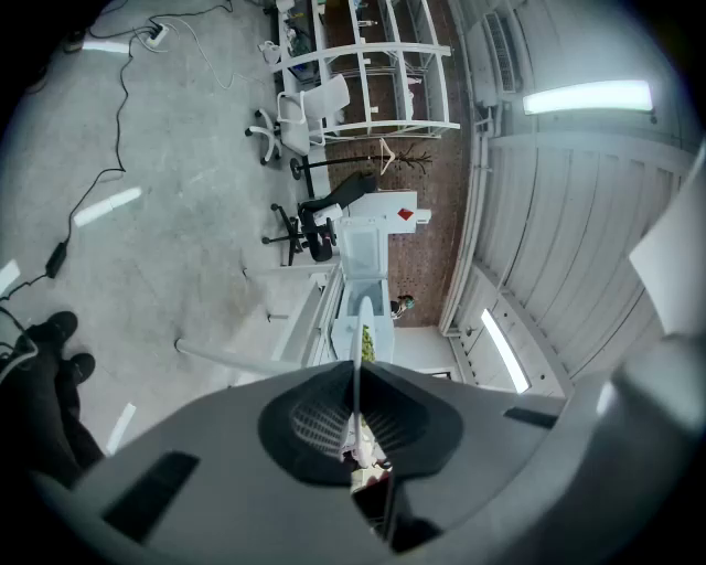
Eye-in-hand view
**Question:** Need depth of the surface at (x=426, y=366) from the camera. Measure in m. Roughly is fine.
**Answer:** 2.79 m

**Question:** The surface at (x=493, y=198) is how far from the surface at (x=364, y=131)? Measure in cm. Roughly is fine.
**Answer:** 202 cm

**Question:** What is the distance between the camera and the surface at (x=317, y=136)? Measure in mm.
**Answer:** 1345 mm

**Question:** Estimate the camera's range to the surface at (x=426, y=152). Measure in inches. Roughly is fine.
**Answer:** 71 in

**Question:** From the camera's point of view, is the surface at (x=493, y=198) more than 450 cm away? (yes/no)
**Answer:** no

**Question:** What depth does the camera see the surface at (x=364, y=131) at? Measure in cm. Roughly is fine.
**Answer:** 168 cm

